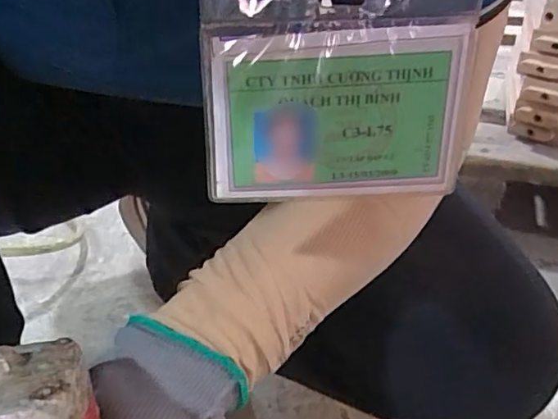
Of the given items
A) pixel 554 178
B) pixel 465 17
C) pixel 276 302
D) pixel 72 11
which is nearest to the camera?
pixel 465 17

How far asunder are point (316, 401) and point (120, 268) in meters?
0.327

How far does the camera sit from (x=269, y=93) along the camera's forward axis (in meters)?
0.204

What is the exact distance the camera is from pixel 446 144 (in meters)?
0.221

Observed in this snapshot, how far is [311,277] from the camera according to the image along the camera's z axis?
0.872 feet

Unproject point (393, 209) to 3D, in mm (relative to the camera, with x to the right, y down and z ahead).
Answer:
(61, 0, 293)

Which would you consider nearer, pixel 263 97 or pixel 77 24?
pixel 263 97

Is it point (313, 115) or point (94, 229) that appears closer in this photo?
point (313, 115)

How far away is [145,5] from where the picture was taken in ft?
0.722

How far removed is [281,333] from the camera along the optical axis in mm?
254

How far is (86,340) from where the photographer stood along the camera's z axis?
584 mm

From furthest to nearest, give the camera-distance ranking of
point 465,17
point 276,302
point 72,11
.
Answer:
point 276,302 → point 72,11 → point 465,17

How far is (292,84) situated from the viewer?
0.204 metres

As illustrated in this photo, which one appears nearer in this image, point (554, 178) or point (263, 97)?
point (263, 97)

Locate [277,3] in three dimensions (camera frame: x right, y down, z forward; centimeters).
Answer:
(-0.1, -7.2, 19.0)

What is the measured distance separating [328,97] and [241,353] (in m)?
0.117

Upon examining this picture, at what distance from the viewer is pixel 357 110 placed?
0.688 ft

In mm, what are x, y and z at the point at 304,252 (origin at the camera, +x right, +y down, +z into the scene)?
(12, 21, 268)

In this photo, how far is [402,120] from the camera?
8.44 inches

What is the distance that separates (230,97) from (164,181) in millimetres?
240

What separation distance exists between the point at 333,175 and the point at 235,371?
9.5 centimetres

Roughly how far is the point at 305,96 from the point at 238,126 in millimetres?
28

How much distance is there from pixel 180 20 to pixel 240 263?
4.48 inches
